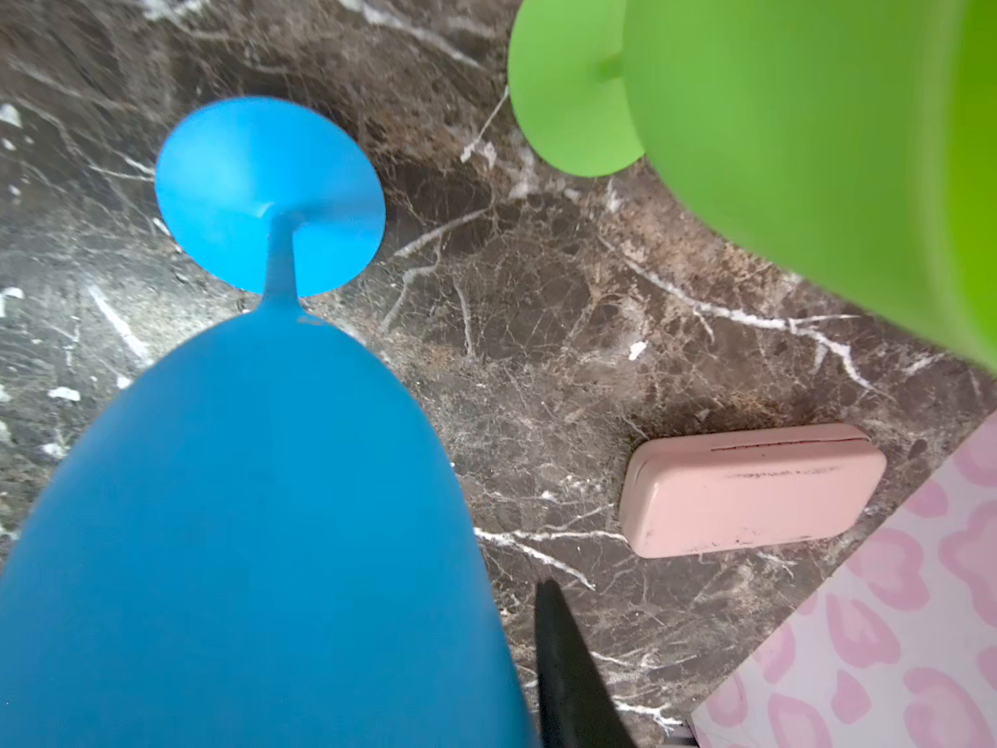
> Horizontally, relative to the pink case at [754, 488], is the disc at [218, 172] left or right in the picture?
left
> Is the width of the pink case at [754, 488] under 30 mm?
Nope
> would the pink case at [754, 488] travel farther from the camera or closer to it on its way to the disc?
closer
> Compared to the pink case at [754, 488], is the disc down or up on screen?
up
